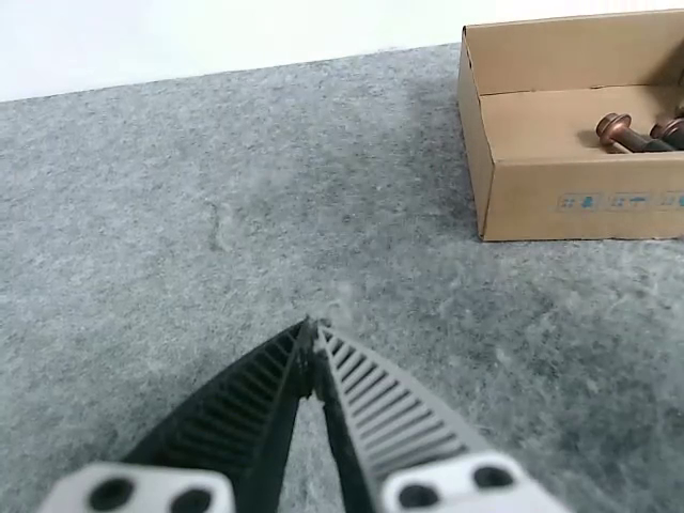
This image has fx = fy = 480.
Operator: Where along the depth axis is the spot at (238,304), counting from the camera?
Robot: 247 mm.
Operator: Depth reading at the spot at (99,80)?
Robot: 440 mm.
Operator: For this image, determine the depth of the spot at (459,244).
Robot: 257 mm.
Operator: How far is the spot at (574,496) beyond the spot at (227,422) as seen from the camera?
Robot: 77 mm.
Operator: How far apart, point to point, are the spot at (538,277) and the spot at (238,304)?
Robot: 150 mm.
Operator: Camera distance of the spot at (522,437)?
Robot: 185 mm.
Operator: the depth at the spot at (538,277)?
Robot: 236 mm.
